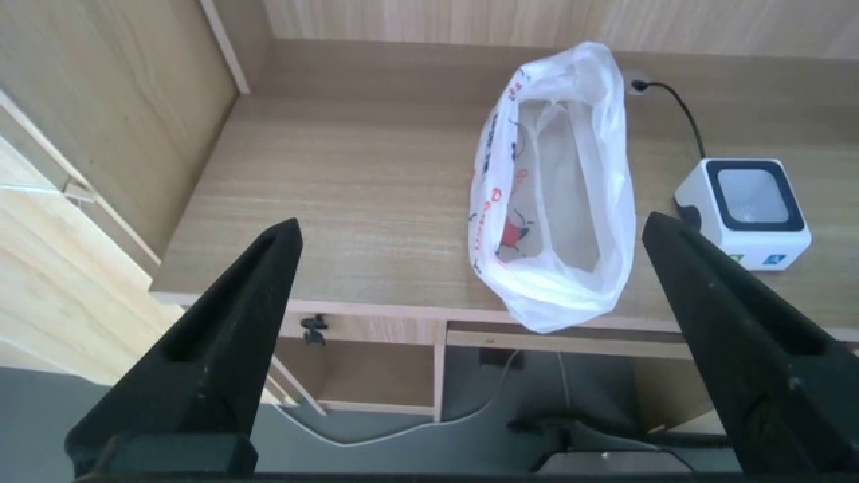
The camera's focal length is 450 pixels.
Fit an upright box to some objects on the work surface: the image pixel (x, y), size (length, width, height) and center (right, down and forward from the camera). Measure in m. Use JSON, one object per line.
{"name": "white plastic bag", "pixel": [552, 231], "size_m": [0.353, 0.154, 0.094], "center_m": [0.130, -0.073, 0.502]}

